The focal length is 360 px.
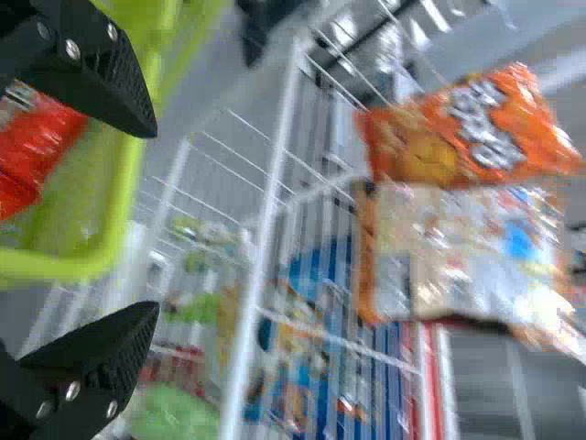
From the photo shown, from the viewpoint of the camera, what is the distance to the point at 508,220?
1.162 feet

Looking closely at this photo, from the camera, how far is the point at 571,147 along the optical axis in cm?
39.9

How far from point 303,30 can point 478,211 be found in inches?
11.28

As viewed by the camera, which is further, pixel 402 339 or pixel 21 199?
pixel 402 339

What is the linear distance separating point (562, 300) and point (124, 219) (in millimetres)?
388

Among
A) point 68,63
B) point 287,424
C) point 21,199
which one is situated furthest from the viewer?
point 287,424

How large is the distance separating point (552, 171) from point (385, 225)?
0.658ft

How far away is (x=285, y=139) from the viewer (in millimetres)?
350

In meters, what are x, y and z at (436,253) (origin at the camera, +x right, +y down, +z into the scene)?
(0.135, 0.035, 0.350)

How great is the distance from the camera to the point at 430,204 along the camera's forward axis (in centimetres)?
37.0

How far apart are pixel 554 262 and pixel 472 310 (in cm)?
10.0

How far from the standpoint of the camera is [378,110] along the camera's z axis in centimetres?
47.1

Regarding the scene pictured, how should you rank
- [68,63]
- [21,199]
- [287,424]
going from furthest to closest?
1. [287,424]
2. [21,199]
3. [68,63]

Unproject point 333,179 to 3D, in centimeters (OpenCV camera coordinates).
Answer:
(6.9, -7.3, 68.6)

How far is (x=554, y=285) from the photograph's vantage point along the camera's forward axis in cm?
33.9

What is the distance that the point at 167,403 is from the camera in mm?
420

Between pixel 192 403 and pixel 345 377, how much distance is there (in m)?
0.188

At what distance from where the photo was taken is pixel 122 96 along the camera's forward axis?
12.4 centimetres

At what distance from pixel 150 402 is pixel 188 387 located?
83mm

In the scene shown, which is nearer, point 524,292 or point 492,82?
point 524,292

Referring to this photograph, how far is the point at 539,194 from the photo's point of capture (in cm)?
36.9

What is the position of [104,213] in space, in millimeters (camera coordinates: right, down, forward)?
(-126, -3, 235)

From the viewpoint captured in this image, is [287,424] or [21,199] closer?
[21,199]
